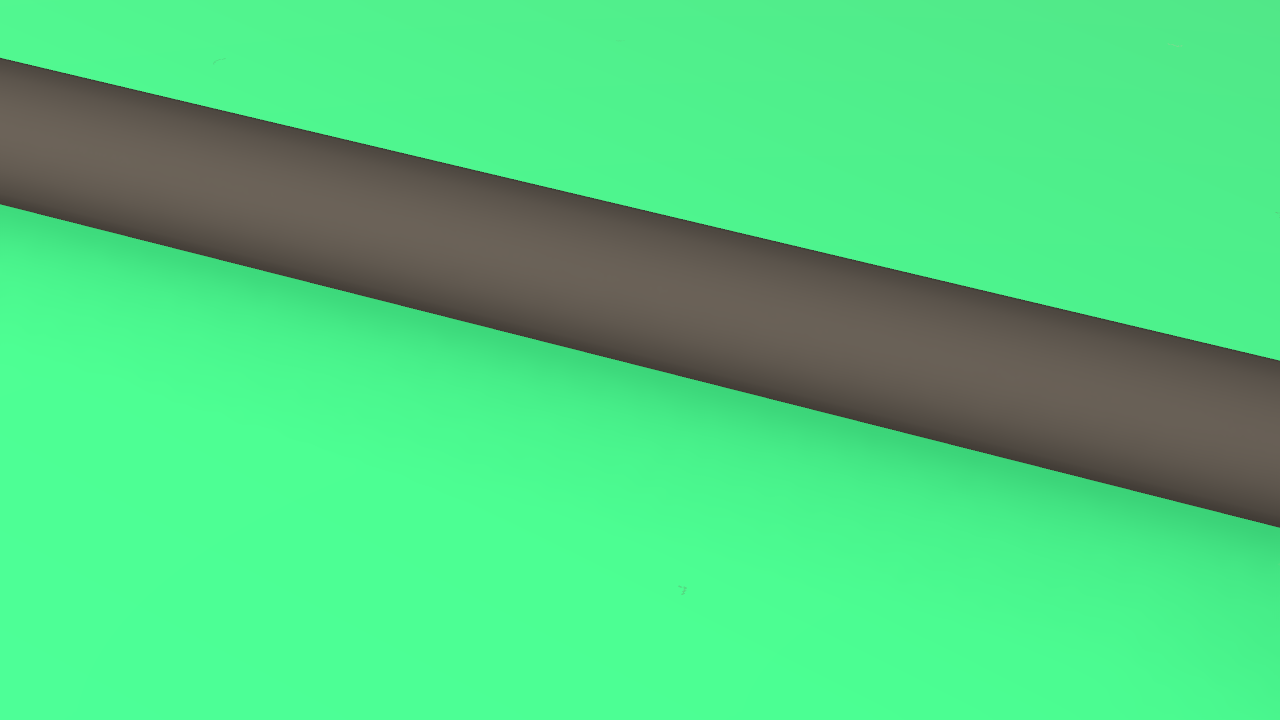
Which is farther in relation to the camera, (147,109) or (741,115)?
(741,115)

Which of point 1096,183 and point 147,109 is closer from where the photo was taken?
point 147,109

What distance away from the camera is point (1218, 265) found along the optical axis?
0.583m

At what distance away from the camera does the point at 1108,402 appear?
50.1 cm

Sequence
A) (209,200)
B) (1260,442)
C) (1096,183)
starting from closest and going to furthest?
(1260,442) → (209,200) → (1096,183)

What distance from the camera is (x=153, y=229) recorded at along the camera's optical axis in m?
0.558

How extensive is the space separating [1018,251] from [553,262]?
97 millimetres

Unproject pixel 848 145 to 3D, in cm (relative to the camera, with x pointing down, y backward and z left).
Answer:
(-4.0, -61.8, -3.9)

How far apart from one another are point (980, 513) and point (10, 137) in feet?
0.585

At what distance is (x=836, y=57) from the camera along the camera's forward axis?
0.652 m

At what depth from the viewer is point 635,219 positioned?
532mm

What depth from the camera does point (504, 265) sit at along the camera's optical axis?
1.747ft

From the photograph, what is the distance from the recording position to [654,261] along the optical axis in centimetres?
52.5

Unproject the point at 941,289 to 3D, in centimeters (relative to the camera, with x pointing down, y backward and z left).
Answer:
(-1.1, -51.7, -4.7)

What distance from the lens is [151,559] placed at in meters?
0.486

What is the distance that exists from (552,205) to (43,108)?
0.092m

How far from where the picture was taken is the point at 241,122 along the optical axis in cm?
55.6

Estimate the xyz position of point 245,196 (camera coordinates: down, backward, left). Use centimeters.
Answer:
(-2.7, -54.7, 6.5)

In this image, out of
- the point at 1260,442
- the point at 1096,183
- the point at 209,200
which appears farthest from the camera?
the point at 1096,183

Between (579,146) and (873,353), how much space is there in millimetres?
116

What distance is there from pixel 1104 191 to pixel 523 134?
0.108m

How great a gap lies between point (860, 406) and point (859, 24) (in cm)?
16.6
